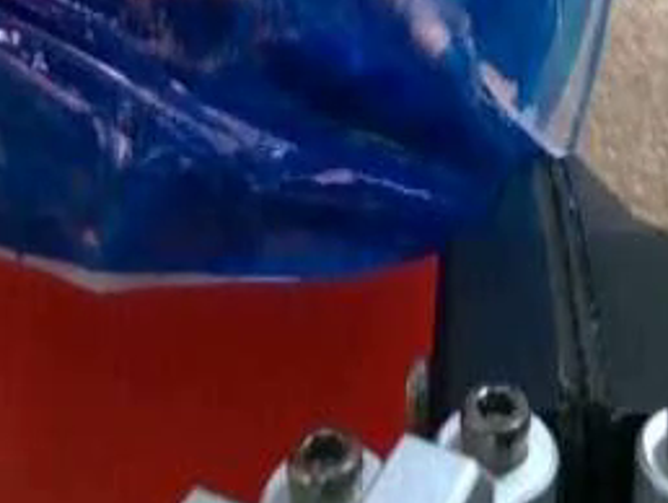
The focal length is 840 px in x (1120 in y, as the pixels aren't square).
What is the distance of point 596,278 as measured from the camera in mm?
110

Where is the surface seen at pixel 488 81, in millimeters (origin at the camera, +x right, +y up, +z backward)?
(25, 20, -132)

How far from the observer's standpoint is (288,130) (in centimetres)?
13.4

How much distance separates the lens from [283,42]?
131mm

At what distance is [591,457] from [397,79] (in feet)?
0.18

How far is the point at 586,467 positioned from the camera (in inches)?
3.78

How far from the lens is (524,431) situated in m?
0.09

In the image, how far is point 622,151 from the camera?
328 mm

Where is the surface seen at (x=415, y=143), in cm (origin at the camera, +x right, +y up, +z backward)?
(1.3, 1.3, -13.2)

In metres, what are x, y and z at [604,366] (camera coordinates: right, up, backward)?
(0.032, -0.010, -0.097)

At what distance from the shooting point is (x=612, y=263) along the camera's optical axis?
0.11 m

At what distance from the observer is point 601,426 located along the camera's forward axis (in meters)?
0.09

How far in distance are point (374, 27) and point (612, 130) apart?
23.4 centimetres

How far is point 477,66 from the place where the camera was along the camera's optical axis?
5.21 inches
